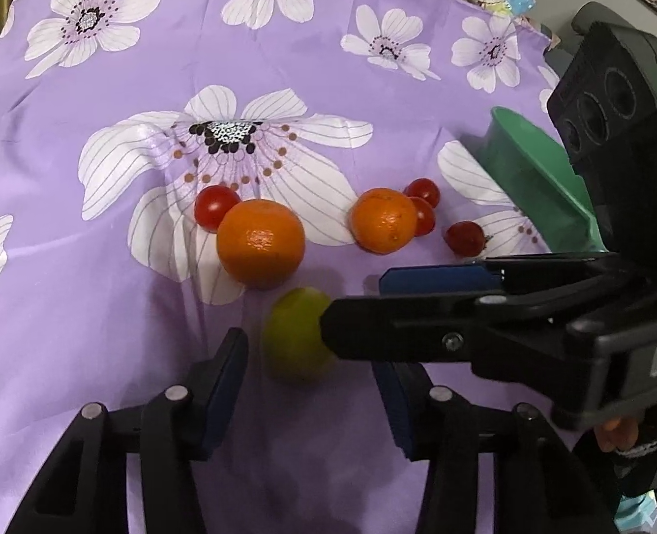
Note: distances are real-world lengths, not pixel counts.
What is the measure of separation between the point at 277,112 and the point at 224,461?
27.5 centimetres

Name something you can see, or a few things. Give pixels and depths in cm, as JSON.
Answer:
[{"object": "purple floral cloth", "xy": [68, 281], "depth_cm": 11.9}]

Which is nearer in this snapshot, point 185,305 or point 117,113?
point 185,305

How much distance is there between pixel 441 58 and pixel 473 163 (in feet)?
1.77

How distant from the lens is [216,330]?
0.14 m

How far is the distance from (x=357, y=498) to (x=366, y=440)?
0.03 meters

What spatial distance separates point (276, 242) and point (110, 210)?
0.10 m

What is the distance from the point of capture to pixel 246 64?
31.2 cm

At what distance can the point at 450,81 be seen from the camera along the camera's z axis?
550 millimetres

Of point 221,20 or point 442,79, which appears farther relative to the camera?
point 442,79

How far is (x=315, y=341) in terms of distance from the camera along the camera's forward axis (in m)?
0.12

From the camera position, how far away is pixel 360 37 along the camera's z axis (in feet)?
1.57

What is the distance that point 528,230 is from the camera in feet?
0.71

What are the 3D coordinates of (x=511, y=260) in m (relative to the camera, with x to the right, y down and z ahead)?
(0.089, -0.003, 0.127)

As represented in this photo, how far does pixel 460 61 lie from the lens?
22.74 inches

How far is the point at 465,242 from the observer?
0.21 m

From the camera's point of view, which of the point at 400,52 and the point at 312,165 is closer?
the point at 312,165

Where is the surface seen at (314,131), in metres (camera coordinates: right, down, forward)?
(-0.010, -0.103, 0.212)
